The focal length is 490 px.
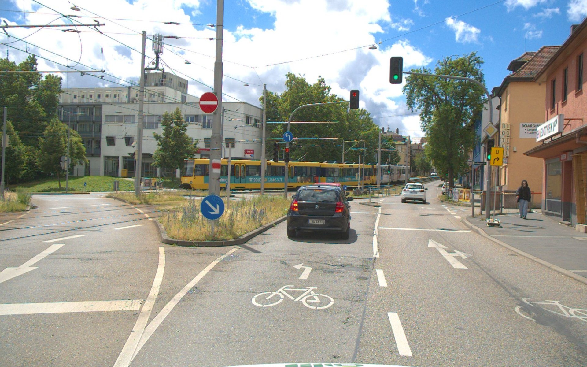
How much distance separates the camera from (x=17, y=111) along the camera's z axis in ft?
255

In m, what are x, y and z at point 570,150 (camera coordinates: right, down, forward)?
(10.48, -1.12, 18.99)

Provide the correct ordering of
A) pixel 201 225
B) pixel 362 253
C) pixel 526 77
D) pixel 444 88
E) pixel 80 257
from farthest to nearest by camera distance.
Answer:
pixel 444 88
pixel 526 77
pixel 201 225
pixel 362 253
pixel 80 257

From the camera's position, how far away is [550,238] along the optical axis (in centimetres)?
1404

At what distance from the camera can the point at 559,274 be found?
8695 millimetres

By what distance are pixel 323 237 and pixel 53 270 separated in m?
7.16

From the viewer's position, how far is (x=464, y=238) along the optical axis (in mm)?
14301

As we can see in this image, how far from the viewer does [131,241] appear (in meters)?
12.2

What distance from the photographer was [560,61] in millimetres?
20519

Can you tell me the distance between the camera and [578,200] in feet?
55.1

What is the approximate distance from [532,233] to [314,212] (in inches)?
279

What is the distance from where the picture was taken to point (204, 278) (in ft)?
25.7

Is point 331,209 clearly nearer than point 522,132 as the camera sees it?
Yes

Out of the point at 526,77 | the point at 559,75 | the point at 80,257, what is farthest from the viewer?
the point at 526,77

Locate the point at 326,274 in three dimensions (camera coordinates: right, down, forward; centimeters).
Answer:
(48, 152, 836)

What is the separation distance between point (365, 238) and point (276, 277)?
6382 millimetres

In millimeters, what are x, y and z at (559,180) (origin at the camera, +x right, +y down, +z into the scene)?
(11108, 0, 20974)

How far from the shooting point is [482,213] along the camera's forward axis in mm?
23106

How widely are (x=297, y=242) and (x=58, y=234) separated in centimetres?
663

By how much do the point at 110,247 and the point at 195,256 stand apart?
2.39 metres

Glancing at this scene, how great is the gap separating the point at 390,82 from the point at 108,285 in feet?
50.5

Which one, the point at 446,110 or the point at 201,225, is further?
the point at 446,110

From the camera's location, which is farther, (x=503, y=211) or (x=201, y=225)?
(x=503, y=211)
